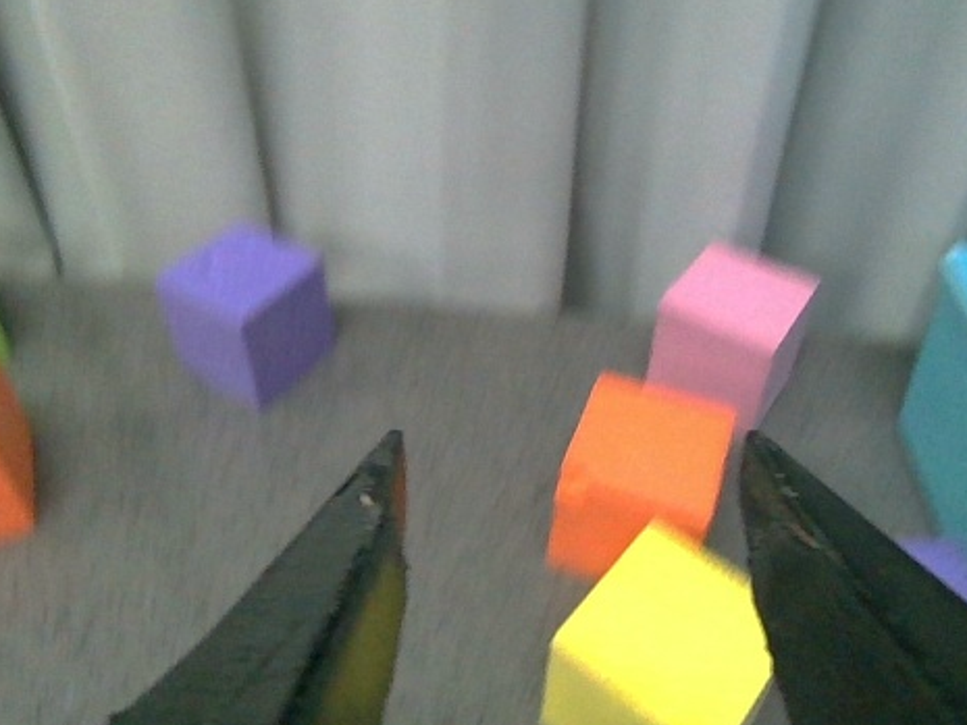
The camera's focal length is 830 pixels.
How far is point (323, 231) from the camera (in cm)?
47.5
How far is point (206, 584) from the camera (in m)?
0.340
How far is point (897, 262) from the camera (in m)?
0.464
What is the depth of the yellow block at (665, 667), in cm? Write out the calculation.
Real size ≈ 5.8 cm
Endpoints: (573, 615), (750, 715)
Apparent size = √((750 − 573)² + (715 − 615)²) = 203 px
Distance from the camera = focal length × real size ÷ apparent size = 830 × 5.8 ÷ 203 = 23.7 cm
